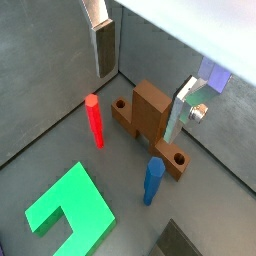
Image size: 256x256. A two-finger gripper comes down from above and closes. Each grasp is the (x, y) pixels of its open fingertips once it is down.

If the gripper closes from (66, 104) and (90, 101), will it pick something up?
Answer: No

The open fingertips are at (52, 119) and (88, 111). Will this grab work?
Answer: No

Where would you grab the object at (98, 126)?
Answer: [[82, 120], [106, 114]]

